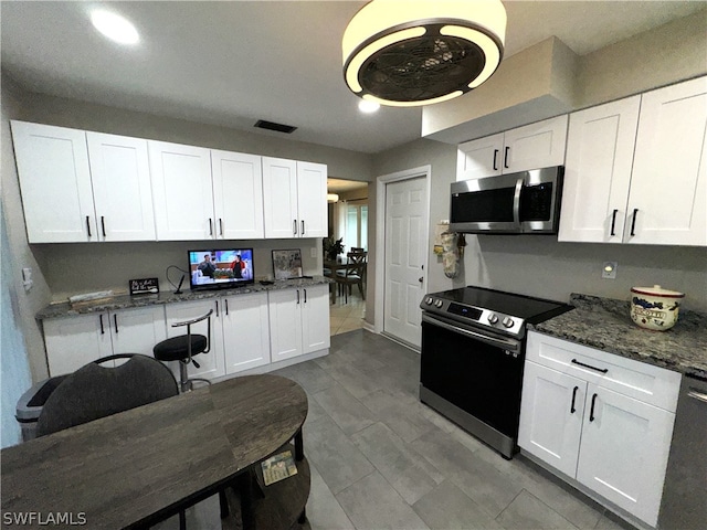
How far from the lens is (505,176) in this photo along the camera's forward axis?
2.01m

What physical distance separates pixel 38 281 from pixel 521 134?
12.2 ft

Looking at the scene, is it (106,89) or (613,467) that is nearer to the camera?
(613,467)

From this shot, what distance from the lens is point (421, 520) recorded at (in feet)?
4.80

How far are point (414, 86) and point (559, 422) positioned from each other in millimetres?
1975

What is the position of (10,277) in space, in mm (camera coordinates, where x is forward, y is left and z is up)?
(1690, 2087, -77)

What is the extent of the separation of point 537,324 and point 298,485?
1.58 metres

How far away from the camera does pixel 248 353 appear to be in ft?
9.32

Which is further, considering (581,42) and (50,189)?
(50,189)

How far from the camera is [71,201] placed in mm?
2100

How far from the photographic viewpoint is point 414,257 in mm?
3467

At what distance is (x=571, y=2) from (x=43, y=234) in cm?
353

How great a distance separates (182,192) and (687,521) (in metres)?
3.74

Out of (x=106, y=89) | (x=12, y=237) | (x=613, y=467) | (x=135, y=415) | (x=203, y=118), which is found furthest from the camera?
(x=203, y=118)

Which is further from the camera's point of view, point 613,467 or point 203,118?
point 203,118

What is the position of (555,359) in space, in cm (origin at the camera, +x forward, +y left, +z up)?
(163, -118, -55)

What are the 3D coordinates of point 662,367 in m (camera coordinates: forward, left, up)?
(1.26, -1.40, -0.46)

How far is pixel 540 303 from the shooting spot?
83.9 inches

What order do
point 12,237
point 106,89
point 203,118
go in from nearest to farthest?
1. point 12,237
2. point 106,89
3. point 203,118

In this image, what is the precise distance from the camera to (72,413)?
3.76 feet

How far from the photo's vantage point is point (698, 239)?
4.57 ft

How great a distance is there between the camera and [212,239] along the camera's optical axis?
269 centimetres

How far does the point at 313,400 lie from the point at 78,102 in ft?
10.5
